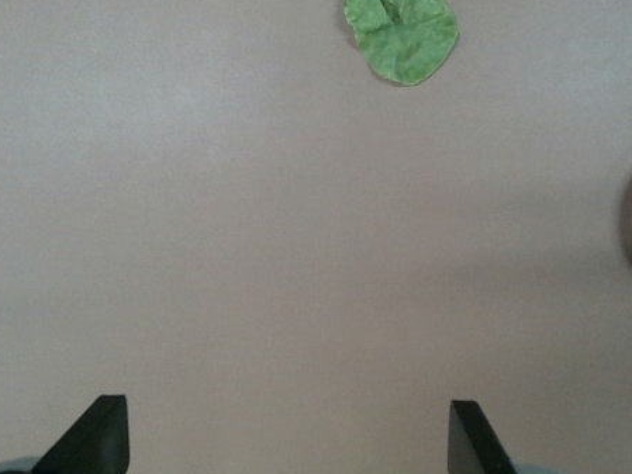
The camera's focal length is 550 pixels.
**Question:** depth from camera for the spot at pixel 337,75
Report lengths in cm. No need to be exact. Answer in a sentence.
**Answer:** The camera is 60 cm from the spot at pixel 337,75.

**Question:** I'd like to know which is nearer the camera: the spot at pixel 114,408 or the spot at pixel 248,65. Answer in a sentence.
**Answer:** That's the spot at pixel 114,408.

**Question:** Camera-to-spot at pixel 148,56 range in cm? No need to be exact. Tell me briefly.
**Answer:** 61 cm, roughly.

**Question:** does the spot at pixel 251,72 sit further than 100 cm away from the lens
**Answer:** No

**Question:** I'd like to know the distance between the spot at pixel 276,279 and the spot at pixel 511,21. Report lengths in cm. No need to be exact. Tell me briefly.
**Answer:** About 39 cm apart.

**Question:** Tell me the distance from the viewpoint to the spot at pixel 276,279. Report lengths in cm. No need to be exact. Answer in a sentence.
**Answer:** It's 65 cm away.

